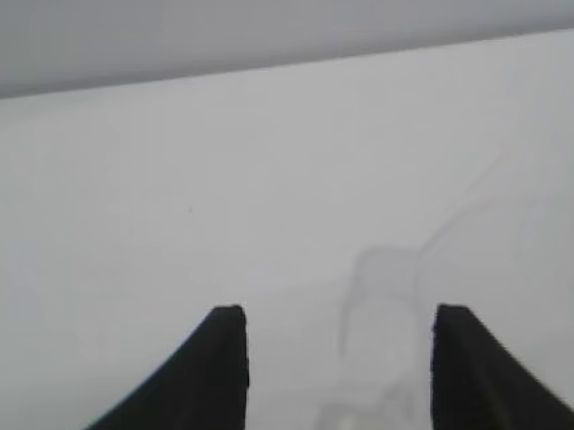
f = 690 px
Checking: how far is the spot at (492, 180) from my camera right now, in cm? About 32.4cm from the camera.
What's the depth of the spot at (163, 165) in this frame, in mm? Maybe 349mm.
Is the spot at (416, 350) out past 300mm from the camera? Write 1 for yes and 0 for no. 0
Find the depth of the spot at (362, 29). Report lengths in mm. Approximately 408mm.
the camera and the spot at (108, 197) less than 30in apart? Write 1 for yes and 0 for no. 1
